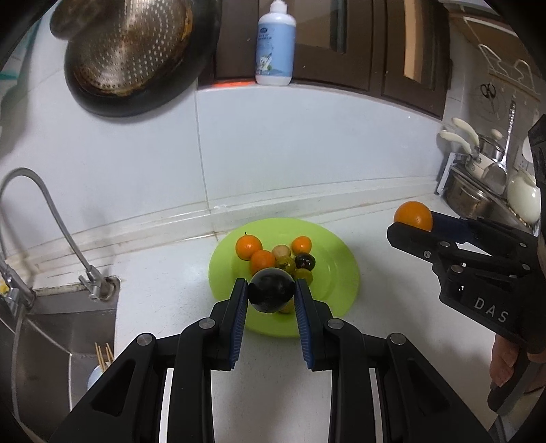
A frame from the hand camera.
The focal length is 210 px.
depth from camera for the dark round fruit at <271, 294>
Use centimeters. It's roughly 11.1 cm from the lens.
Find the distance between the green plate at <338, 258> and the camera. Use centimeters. Estimated at 31.5 cm.
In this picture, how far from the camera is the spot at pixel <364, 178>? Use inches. 17.0 in.
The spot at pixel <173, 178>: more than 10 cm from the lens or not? Yes.
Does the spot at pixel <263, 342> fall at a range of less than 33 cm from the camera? Yes.
